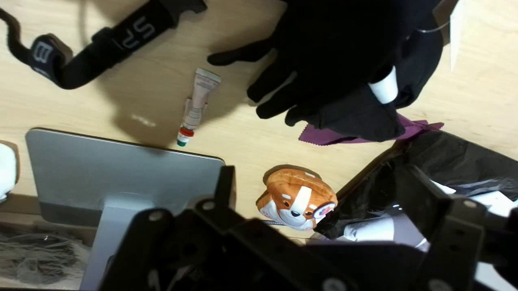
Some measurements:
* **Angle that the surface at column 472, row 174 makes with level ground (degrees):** 11°
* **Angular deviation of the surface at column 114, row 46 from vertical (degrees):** 85°
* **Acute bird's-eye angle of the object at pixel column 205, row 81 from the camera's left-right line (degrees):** 59°
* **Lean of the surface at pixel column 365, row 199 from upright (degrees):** 69°
